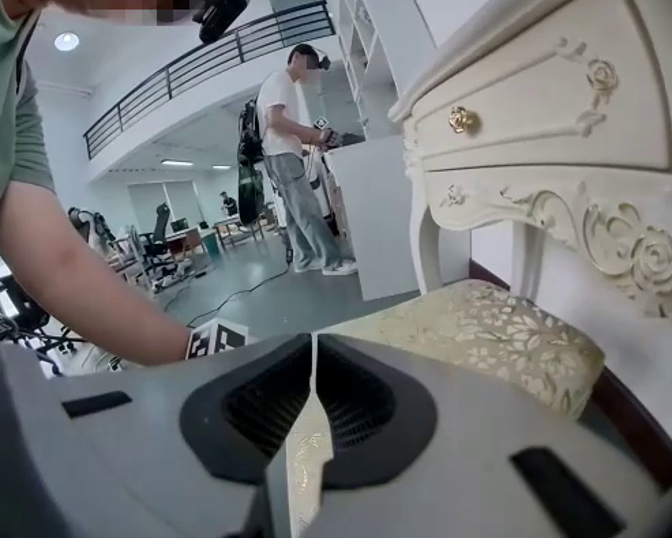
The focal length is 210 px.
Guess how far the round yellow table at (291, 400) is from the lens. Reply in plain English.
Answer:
This image doesn't seem to have a round yellow table in it.
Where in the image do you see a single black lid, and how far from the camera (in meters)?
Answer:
I don't see a single black lid.
